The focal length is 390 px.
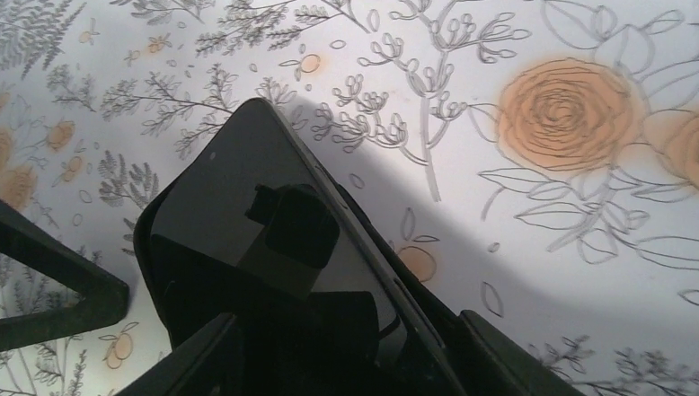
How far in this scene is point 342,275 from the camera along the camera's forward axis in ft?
0.36

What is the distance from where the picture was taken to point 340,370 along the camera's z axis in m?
0.10

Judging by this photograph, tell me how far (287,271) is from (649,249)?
3.87 inches

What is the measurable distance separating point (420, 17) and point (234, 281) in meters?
0.12

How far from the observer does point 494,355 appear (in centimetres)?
7.1

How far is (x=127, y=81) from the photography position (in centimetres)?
19.7

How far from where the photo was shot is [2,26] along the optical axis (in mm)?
265

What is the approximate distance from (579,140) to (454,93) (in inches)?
1.65

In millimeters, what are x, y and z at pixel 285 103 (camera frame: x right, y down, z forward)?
(-26, -38, 157)

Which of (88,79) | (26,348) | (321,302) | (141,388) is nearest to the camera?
(141,388)

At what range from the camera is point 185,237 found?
137mm

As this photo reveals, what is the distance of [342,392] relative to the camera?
102 mm

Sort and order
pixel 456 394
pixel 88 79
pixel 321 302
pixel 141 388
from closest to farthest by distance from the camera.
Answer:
pixel 141 388 → pixel 456 394 → pixel 321 302 → pixel 88 79

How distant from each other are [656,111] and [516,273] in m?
0.06

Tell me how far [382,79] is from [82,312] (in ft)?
0.47

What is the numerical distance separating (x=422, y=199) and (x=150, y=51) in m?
0.17

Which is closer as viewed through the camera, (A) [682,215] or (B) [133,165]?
(A) [682,215]

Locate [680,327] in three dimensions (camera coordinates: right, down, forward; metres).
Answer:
(0.080, 0.031, 0.093)

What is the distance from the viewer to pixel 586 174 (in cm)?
11.1

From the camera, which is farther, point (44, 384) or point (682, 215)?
point (44, 384)

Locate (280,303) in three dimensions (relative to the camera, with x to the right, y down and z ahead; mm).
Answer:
(-20, 31, 113)

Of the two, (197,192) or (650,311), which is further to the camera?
(197,192)

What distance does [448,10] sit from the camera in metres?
0.14
